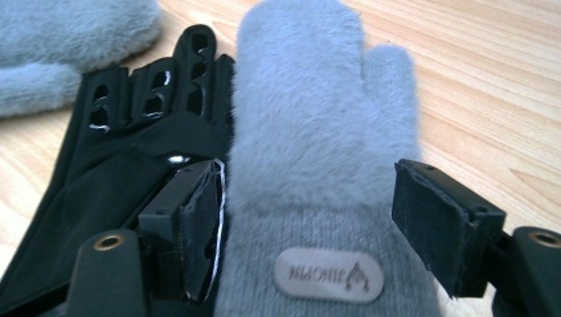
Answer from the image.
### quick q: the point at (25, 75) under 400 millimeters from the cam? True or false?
True.

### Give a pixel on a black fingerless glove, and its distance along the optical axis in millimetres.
(131, 144), 154 millimeters

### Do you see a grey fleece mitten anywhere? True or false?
True.

